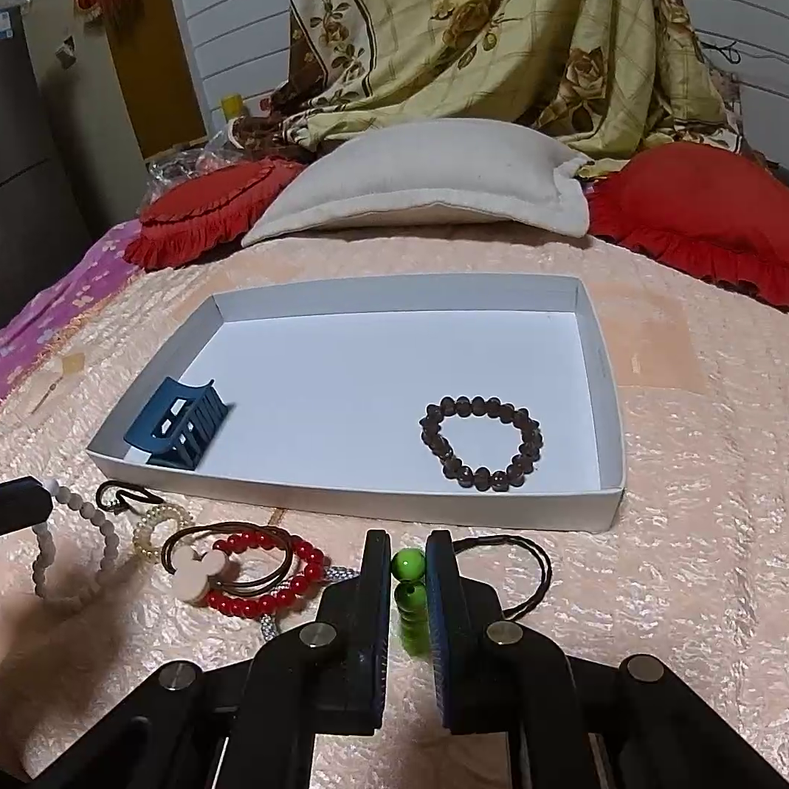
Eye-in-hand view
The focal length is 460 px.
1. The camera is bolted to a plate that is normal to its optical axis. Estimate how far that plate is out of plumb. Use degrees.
40
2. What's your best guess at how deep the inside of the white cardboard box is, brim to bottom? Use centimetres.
2.6
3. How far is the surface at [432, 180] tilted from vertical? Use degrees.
43
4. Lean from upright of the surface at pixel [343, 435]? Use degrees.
89
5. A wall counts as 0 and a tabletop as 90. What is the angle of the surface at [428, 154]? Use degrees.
66
